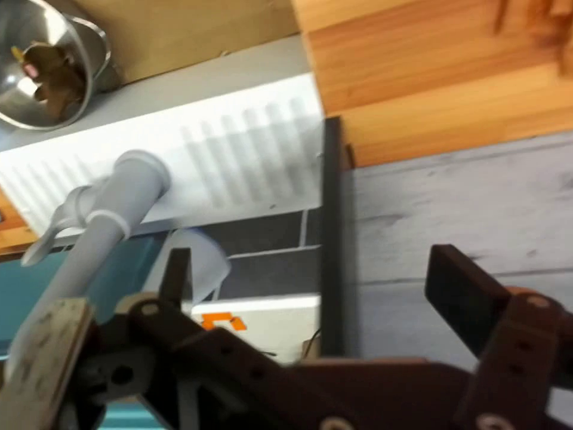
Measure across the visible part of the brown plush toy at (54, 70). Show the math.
Real span ≈ 3.9 cm
Edge pixels: (36, 83), (72, 59)
Span in pixels = √((72 - 36)² + (83 - 59)²) = 43 px
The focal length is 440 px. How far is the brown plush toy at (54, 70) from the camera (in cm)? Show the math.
Distance = focal length · real span / span in pixels = 440 · 3.9 / 43 = 39.9 cm
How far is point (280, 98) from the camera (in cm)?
31.5
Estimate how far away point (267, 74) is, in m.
0.323
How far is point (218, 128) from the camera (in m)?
0.340
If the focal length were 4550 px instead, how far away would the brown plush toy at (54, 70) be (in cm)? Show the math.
Distance = focal length · real span / span in pixels = 4550 · 3.9 / 43 = 412.7 cm
